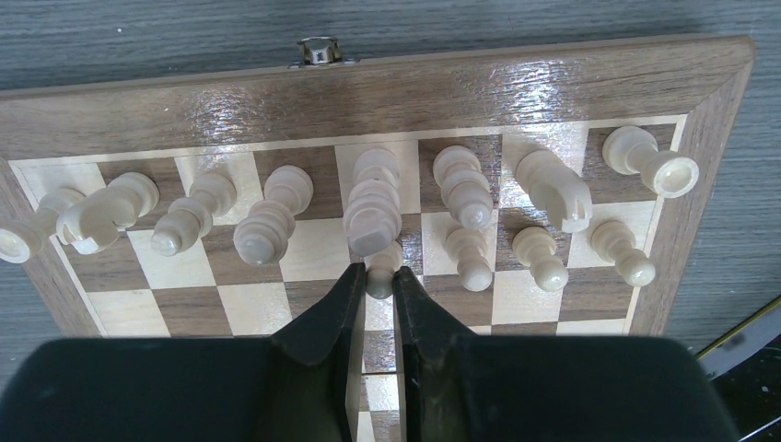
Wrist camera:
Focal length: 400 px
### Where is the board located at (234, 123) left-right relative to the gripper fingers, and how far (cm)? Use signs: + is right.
-5.1

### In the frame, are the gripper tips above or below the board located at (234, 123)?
below

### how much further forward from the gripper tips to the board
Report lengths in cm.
3.8

